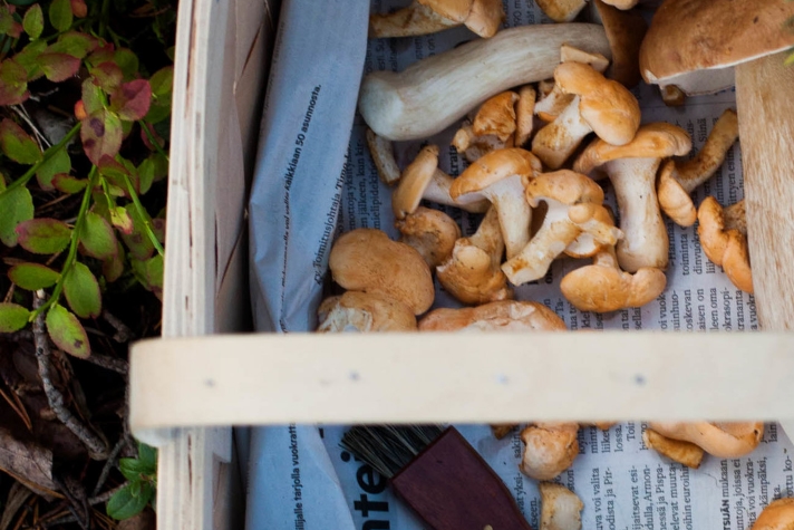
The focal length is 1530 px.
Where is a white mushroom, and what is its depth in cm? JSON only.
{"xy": [467, 78], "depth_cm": 53.9}
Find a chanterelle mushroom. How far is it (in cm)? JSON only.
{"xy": [637, 189], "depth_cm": 54.1}
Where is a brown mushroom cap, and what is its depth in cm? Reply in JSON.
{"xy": [727, 19], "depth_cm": 48.7}
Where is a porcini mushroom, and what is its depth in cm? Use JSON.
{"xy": [781, 165], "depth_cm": 50.6}
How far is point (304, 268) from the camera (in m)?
0.527
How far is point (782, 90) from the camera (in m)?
0.506
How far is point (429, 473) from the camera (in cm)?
52.7
